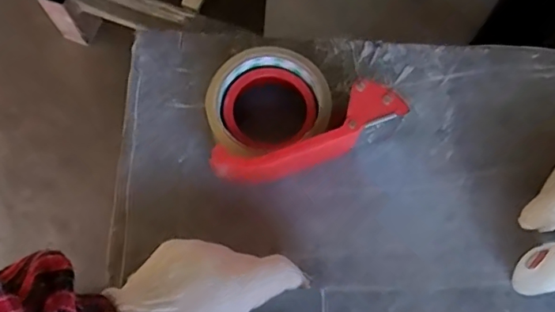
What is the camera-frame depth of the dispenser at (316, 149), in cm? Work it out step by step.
Opposite edges: (219, 177), (398, 95)
Physical span across the view: about 15.2 cm
Apparent span = sqrt((398 - 219)^2 + (177 - 95)^2) = 197 px
Focal length: about 530 px
Depth = focal length * physical span / apparent span = 530 * 15.2 / 197 = 40.9 cm
